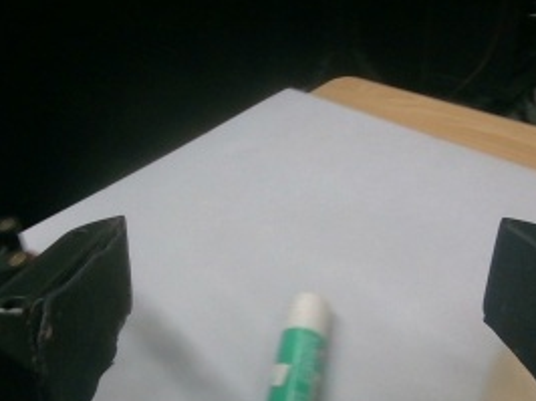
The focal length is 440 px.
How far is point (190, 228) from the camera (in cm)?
36.1
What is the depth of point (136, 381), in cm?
26.1
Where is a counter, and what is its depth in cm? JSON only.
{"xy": [321, 196], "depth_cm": 36.6}
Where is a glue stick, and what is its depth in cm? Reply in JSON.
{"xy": [295, 377], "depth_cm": 22.1}
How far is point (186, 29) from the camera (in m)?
1.070
